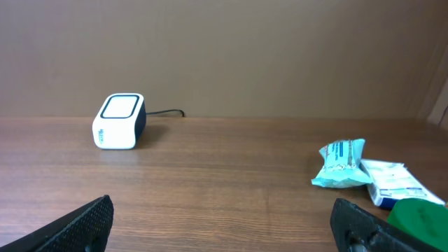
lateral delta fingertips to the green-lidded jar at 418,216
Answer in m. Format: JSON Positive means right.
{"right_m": 0.189}
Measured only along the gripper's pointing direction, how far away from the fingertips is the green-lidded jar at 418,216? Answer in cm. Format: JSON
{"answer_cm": 9.0}
